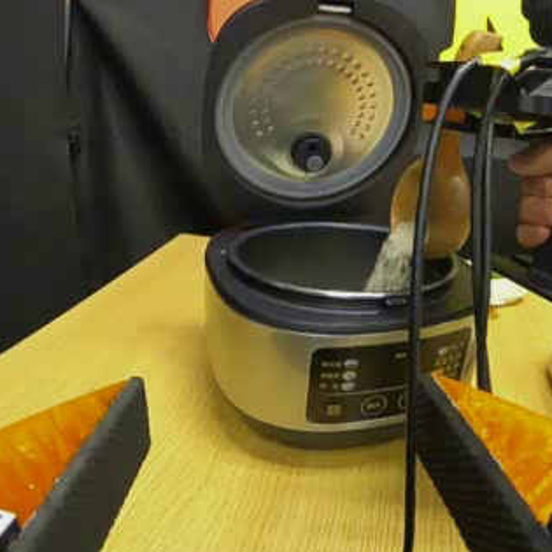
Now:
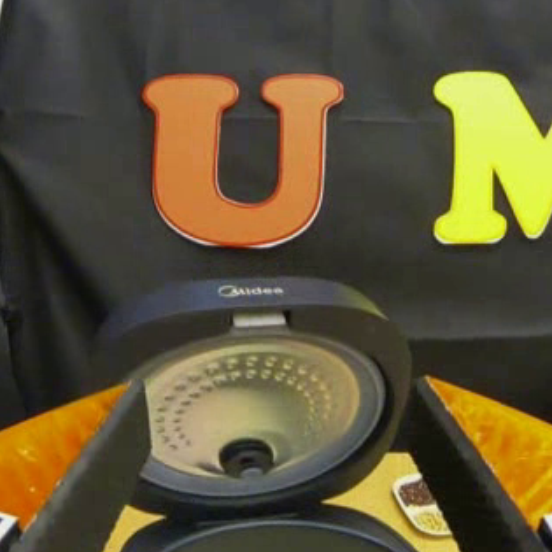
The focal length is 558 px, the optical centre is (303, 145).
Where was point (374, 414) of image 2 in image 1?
[402, 121]
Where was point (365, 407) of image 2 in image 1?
[396, 113]
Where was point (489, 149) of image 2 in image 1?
[484, 1]
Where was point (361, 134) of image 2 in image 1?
out of view
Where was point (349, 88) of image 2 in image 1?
out of view
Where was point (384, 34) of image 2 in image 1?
out of view
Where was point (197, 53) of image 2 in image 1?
out of view
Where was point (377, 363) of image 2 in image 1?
[400, 62]
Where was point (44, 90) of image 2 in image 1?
out of view
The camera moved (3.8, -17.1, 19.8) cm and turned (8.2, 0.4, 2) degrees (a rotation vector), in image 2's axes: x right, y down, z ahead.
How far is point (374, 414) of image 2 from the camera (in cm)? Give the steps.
Same point in image 1: (402, 121)
Lens distortion: too large to triangulate
Depth by eye: about 34.6 cm
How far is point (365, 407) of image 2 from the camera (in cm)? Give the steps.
Same point in image 1: (396, 113)
Lens distortion: too large to triangulate
Depth by eye: about 34.4 cm
